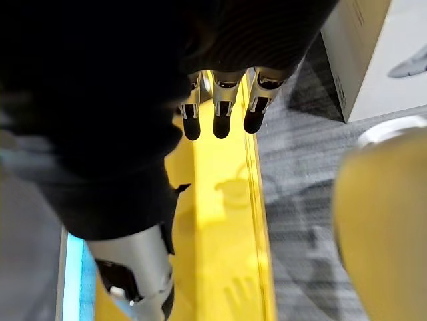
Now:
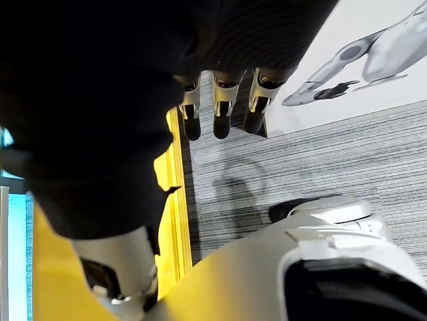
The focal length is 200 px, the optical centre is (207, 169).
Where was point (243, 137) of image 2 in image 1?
[315, 123]
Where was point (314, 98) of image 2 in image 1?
[424, 68]
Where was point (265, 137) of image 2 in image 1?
[343, 122]
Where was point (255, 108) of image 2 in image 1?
on the gripper
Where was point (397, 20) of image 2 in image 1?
out of view
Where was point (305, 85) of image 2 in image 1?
[425, 49]
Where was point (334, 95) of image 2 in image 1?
out of view
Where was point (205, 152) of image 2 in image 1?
[270, 140]
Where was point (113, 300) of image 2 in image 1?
on the gripper
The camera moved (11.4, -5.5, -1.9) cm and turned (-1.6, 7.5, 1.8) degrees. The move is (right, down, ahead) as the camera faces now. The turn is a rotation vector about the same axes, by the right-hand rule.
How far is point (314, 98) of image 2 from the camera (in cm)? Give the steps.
In image 1: (424, 68)
Lens distortion: too large to triangulate
Depth ≈ 39.0 cm
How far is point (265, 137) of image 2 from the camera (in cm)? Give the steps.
In image 1: (343, 122)
Lens distortion: small
With the camera's turn undone = (343, 122) rotated by (1.6, -7.5, -1.8) degrees = (307, 116)
Parallax in x = 307 - 265 = 42 px
Pixels from centre = 307 - 207 = 100 px
Depth = (focal length × move right - pixels from centre × move ahead) / parallax = (200 × 11.4 - 100 × (-1.9)) / 42 = (2280 - (-190)) / 42 = 2470 / 42 = 58.8 cm
